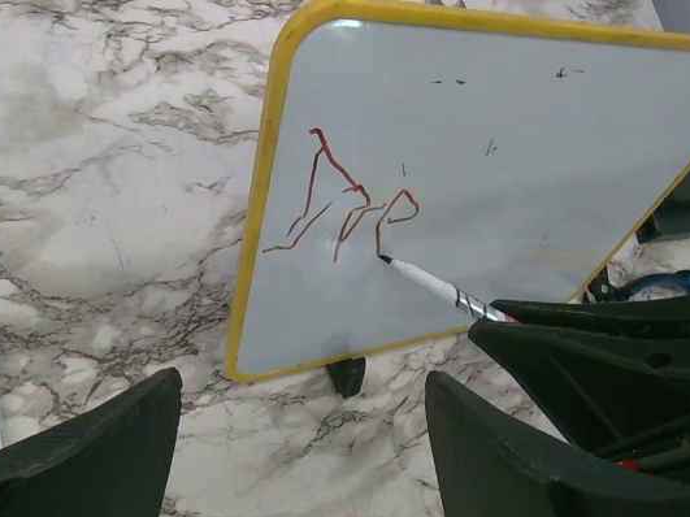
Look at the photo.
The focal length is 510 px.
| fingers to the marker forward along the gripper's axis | 3 in. |
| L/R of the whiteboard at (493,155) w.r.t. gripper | Right. |
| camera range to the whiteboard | 9 in. |
